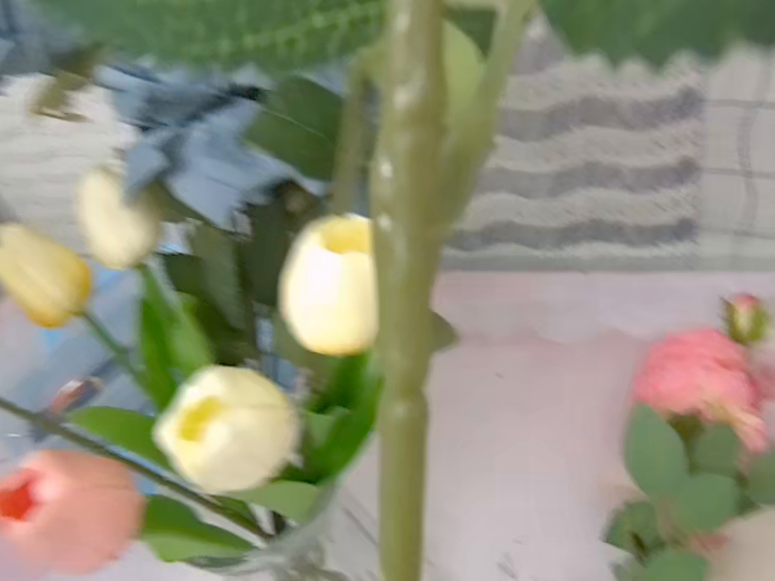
Operator: If I exchange the positions of the deeper pink rose at pixel (695, 374) and the bloom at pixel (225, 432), which way does the bloom travel in this photo, left or right?
Robot: right
Operator: If the items were listed from top to bottom as they appear in the image, would the vase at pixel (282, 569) come after the deeper pink rose at pixel (695, 374)?
Robot: yes
Operator: From the camera's view, would pushing the vase on its right side make it slide toward the deeper pink rose at pixel (695, 374)?
Robot: no
Operator: If I add a logo on one half, which half keeps it off the bloom, left or right?
Robot: right
